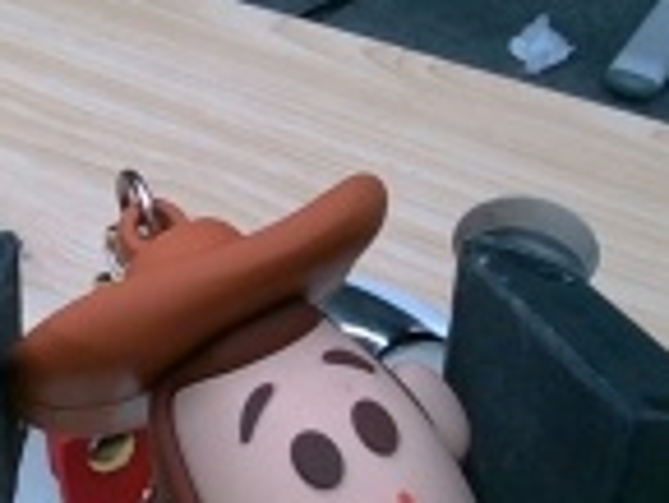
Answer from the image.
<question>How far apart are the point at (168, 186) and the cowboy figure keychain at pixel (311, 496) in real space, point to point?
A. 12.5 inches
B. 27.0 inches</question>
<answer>A</answer>
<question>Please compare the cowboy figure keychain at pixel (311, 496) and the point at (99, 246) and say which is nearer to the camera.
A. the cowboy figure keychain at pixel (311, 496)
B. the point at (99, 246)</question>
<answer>A</answer>
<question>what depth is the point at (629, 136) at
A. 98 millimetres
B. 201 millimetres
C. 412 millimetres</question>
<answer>C</answer>
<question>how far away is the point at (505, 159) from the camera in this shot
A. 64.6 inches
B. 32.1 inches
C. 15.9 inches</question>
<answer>C</answer>
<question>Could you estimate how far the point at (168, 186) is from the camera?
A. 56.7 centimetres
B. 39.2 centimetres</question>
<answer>B</answer>
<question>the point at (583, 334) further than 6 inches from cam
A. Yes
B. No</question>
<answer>B</answer>
